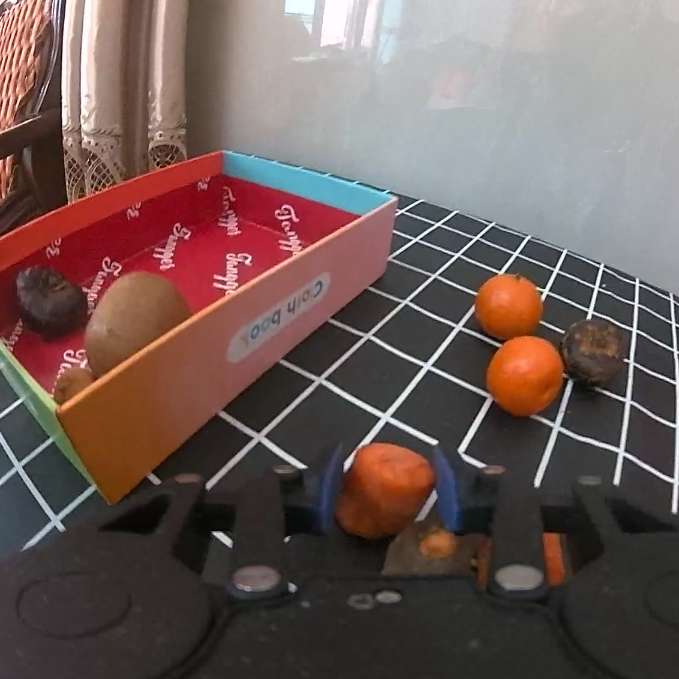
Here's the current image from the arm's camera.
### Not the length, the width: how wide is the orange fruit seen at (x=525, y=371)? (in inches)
1.5

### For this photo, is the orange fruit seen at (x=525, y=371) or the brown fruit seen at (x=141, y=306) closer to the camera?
brown fruit

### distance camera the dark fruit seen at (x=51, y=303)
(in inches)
7.9

